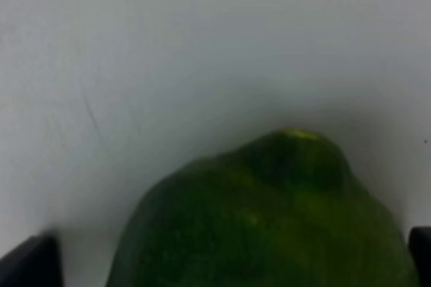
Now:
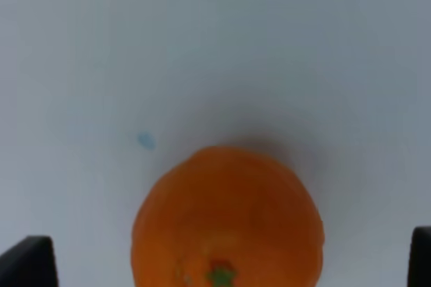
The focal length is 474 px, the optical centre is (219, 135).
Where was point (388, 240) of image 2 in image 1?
out of view
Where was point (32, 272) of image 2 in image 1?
on the gripper
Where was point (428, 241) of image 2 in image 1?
on the gripper
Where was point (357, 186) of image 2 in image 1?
out of view
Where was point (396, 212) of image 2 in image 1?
out of view
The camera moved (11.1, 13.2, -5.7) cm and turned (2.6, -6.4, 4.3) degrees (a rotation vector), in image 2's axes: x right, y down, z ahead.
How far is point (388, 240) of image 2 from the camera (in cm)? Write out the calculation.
Match in image 1: out of view, so can't triangulate
Depth by eye ≈ 23.5 cm
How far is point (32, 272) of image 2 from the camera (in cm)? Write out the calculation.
Match in image 1: it moves with the camera, so can't triangulate
Depth by eye ≈ 10.6 cm
